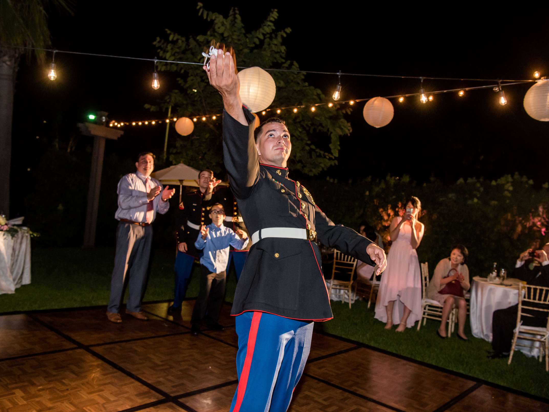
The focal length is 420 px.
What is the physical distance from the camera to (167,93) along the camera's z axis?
10492 mm

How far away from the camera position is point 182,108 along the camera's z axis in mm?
8679

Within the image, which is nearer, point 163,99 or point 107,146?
point 163,99

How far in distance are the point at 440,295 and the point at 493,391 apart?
2.09m

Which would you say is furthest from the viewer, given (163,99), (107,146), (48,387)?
(107,146)

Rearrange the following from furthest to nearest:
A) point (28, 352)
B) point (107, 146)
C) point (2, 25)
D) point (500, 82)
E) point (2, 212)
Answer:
point (107, 146) → point (2, 212) → point (2, 25) → point (500, 82) → point (28, 352)

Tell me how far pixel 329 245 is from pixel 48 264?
7613mm

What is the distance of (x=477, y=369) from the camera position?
4.01 m

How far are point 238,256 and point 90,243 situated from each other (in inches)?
289

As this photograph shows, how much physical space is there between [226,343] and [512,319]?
3077 mm

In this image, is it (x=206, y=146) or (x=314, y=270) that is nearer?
(x=314, y=270)

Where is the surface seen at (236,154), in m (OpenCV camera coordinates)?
(-0.12, -0.17, 1.36)

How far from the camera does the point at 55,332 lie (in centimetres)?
387

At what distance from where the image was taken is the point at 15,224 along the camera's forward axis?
19.4ft

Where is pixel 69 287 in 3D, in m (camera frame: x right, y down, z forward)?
(-3.01, 1.19, 6.14)

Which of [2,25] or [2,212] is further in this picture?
[2,212]

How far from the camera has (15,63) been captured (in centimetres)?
862

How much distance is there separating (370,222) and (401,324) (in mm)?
3431

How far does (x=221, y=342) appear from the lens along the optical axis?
4.03 meters

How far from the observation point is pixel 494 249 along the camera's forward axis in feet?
21.6

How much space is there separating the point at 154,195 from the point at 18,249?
2921 millimetres

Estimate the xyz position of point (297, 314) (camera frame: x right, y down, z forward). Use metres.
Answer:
(0.09, 0.41, 1.57)

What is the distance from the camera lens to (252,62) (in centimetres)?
820
